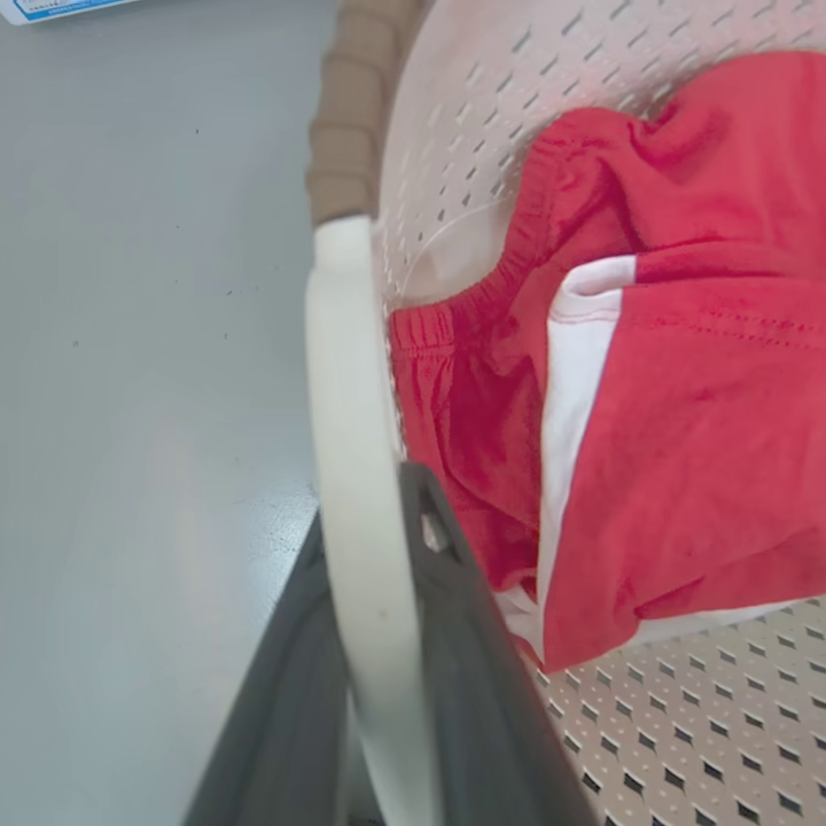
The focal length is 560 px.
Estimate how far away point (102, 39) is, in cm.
37.6
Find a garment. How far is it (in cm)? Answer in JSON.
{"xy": [714, 391], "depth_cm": 14.9}
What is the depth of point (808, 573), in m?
0.162
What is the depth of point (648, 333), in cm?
15.1
